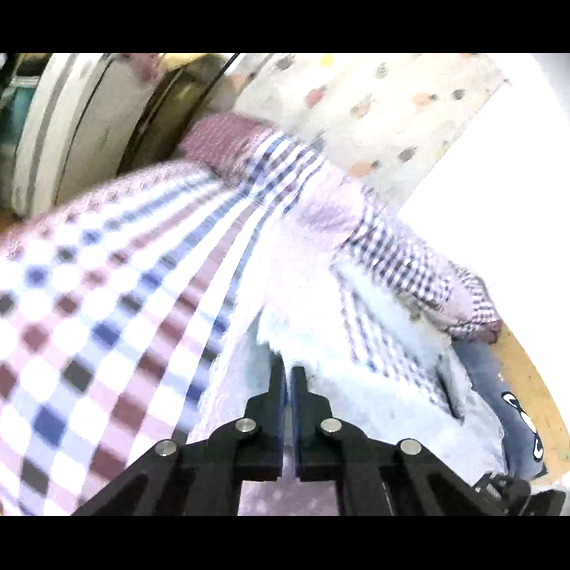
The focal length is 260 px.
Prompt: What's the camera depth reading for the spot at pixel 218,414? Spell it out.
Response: one hundred ninety-nine millimetres

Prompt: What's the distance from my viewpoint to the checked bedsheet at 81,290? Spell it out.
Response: one hundred ninety-two millimetres

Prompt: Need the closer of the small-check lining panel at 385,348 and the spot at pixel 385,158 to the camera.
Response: the small-check lining panel at 385,348

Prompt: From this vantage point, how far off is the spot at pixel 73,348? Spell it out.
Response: one hundred fifty-one millimetres

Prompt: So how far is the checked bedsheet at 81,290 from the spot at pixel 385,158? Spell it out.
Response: one thousand four hundred fifty-four millimetres

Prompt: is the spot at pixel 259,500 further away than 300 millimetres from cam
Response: no

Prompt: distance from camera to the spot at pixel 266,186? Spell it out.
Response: seven hundred ninety-one millimetres

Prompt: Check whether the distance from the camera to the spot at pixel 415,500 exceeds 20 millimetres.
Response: yes

